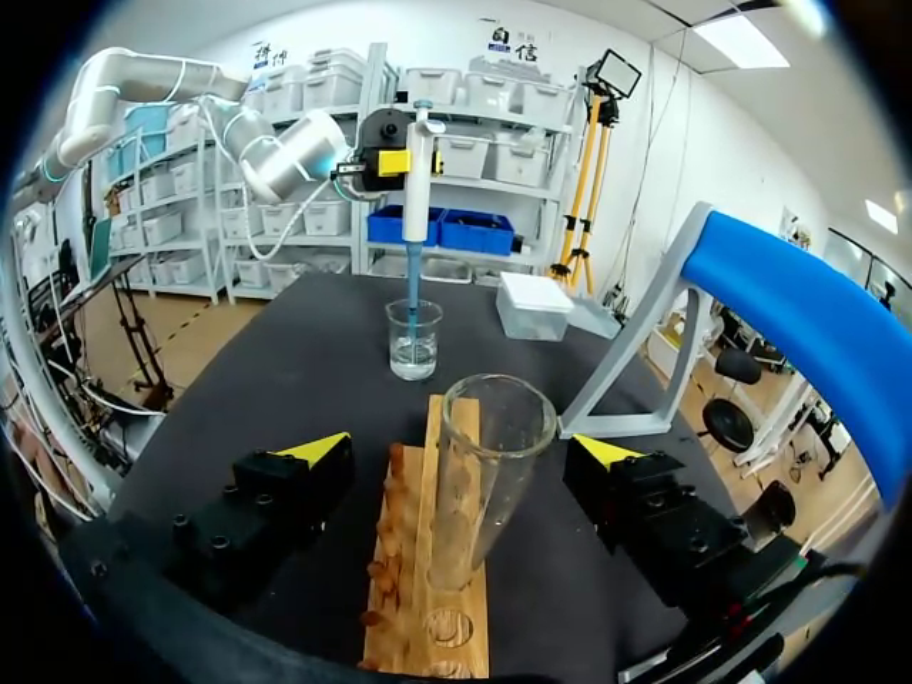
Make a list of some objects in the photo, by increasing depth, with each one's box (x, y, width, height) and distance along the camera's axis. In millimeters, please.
- glass beaker: [386, 299, 56, 81]; 327 mm
- white storage box: [496, 272, 78, 69]; 446 mm
- white storage box: [405, 68, 57, 36]; 1219 mm
- white storage box: [466, 73, 53, 41]; 1272 mm
- white storage box: [437, 135, 53, 45]; 1390 mm
- white storage box: [494, 133, 55, 54]; 1423 mm
- white storage box: [222, 207, 42, 32]; 1574 mm
- blue plastic bin: [368, 205, 78, 42]; 1596 mm
- blue plastic bin: [439, 209, 75, 47]; 1603 mm
- white storage box: [261, 204, 43, 33]; 1608 mm
- white storage box: [304, 200, 47, 37]; 1648 mm
- white storage box: [235, 259, 34, 29]; 1829 mm

